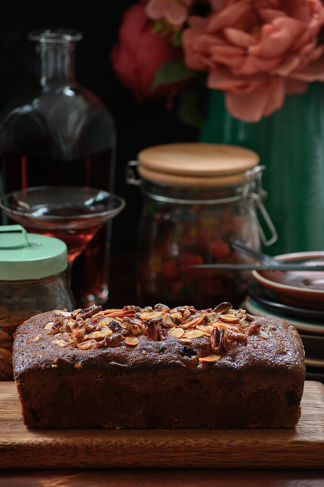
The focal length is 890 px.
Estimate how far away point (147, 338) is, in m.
0.666
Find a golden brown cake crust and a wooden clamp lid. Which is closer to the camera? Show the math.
Golden brown cake crust: pixel (159, 380), depth ≈ 64.5 cm
Wooden clamp lid: pixel (196, 164), depth ≈ 83.0 cm
Compare the depths: 64.5 < 83.0
Answer: golden brown cake crust
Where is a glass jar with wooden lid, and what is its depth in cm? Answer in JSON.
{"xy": [196, 222], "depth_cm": 84.3}
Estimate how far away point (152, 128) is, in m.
1.038
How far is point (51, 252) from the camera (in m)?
0.720
